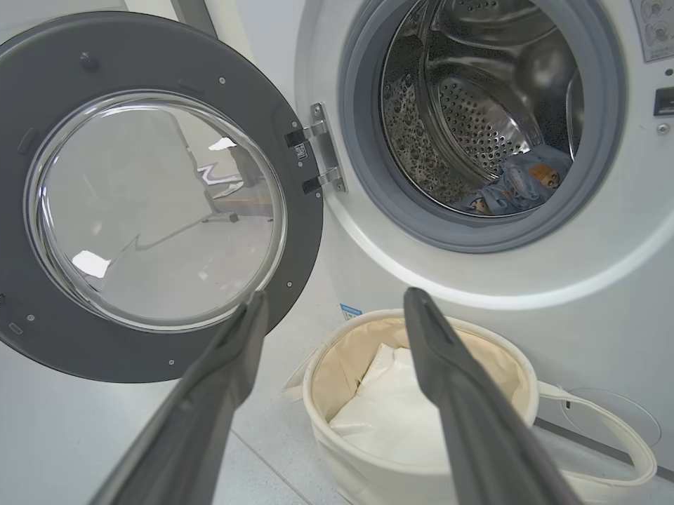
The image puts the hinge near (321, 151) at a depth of 54.2 cm.
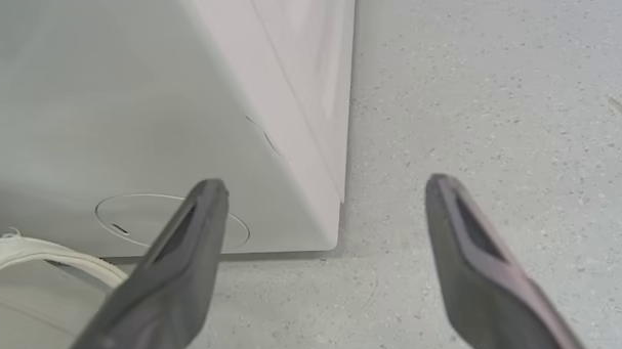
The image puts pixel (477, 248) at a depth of 8.8 cm.
